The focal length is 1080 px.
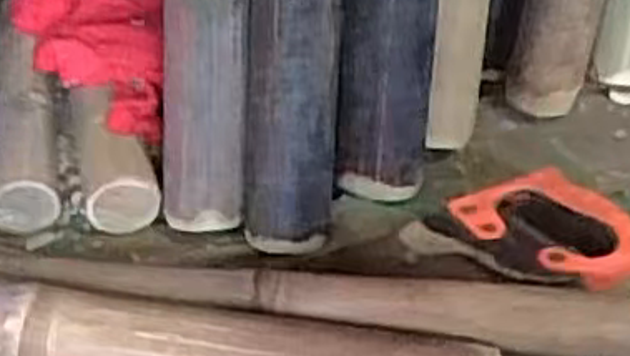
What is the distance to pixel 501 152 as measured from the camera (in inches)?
35.66

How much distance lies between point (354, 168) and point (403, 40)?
0.331 feet

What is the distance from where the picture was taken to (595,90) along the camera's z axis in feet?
3.12

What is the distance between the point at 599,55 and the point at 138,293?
17.90 inches

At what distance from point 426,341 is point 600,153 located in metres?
0.31

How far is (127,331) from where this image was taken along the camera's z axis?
66.3 centimetres

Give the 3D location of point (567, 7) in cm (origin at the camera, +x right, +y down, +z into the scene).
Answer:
(20.1, -13.7, 88.5)

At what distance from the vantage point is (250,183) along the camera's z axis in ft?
2.52

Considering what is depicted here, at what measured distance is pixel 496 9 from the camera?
88.8 centimetres

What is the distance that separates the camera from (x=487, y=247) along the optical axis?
2.554ft

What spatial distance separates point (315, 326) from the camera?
675mm

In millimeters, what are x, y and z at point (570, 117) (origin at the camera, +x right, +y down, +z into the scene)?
(215, -51, 935)

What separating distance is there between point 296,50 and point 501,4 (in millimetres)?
220

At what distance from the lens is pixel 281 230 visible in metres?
0.78

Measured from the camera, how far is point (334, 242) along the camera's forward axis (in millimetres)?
786

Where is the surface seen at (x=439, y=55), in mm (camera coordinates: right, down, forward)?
(97, -96, 858)
